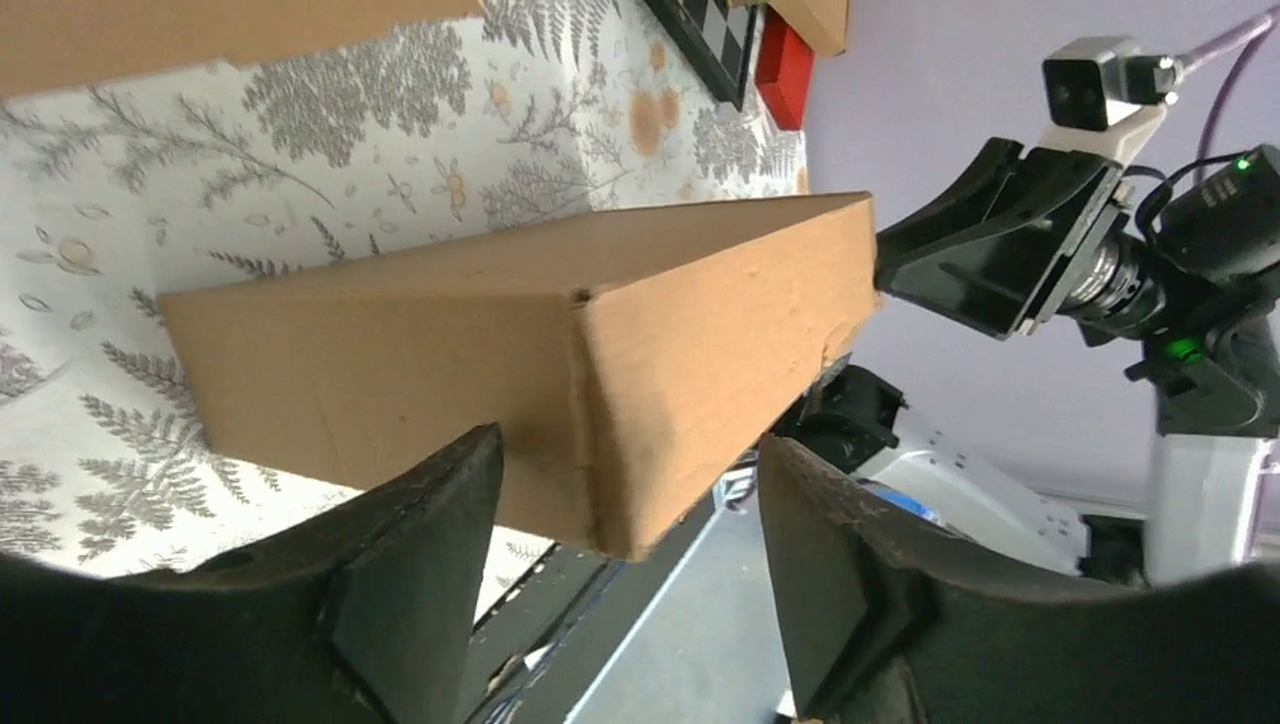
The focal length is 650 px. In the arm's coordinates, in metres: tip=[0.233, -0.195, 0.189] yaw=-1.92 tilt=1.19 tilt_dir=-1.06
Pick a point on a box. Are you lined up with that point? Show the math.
Box: at (628, 332)
Going straight down, the gripper lands at: (633, 450)
Error right in the picture ≈ -0.005 m
Error up in the picture ≈ 0.027 m
Picture right, in the arm's axes = (cos(yaw), sin(yaw)) = (cos(-1.92), sin(-1.92)) = (-0.342, -0.940)
Picture up, in the arm's axes = (-sin(yaw), cos(yaw)) = (0.940, -0.342)
Move = error right * picture right + error up * picture up = -0.005 * (-0.342, -0.940) + 0.027 * (0.940, -0.342) = (0.027, -0.005) m
Target = tip + move = (0.233, -0.195) + (0.027, -0.005) = (0.260, -0.200) m
Distance to move = sqrt(0.027^2 + (-0.005)^2) = 0.027 m
Lined up (within 0.02 m)? 0.027 >= 0.02, so no
